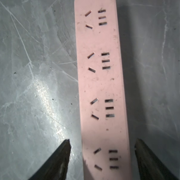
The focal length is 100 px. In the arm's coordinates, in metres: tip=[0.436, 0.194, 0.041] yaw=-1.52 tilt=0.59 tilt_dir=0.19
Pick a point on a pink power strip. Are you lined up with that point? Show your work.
Pink power strip: pixel (102, 78)
Spot straight below the gripper: (100, 145)
Gap right in the image ≈ 0.002 m
Gap up in the image ≈ 0.057 m
Image right, in the arm's axes = (cos(yaw), sin(yaw)) = (cos(-1.52), sin(-1.52)) = (0.051, -0.999)
Image up, in the arm's axes = (-sin(yaw), cos(yaw)) = (0.999, 0.051)
Move = gap right × image right + gap up × image up = 0.002 × (0.051, -0.999) + 0.057 × (0.999, 0.051) = (0.057, 0.001) m
Goal = tip + move = (0.436, 0.194) + (0.057, 0.001) = (0.493, 0.195) m
Distance to move = √(0.057² + 0.001²) = 0.057 m
Lined up (within 0.02 m)? 0.057 ≥ 0.02, so no
